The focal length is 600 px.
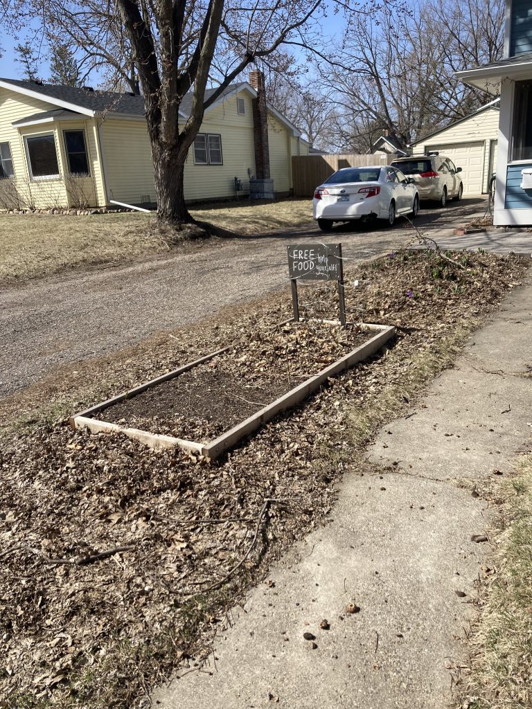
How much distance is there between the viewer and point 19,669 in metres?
2.39

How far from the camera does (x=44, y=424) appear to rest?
452 centimetres

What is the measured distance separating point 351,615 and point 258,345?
3472mm

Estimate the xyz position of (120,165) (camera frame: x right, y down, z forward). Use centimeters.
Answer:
(-508, -661, 2106)

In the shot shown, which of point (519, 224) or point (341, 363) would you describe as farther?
point (519, 224)

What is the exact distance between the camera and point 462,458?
12.5 ft

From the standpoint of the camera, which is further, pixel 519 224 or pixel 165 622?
pixel 519 224

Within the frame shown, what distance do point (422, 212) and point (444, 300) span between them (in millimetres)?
13151

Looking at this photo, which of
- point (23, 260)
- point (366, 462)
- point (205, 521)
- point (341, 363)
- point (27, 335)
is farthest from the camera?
point (23, 260)

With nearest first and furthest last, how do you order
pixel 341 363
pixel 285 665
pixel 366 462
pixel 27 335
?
pixel 285 665, pixel 366 462, pixel 341 363, pixel 27 335

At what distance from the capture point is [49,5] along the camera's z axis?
13586mm

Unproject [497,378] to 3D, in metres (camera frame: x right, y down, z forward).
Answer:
(1.93, 0.20, 5.01)

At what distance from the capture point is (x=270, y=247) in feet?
44.9

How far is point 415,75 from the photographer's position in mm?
39031

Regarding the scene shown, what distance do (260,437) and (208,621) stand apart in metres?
1.62

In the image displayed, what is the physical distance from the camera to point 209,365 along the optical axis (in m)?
5.46

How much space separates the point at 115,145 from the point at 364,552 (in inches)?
806

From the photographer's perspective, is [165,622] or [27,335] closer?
[165,622]

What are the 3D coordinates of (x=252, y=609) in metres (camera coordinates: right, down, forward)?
(-0.06, 1.12, 2.65)

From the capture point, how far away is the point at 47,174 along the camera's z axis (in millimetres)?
20953

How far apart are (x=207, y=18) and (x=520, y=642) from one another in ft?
50.2

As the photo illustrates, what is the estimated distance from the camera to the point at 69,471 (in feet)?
12.5

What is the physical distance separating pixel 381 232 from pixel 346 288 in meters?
6.63
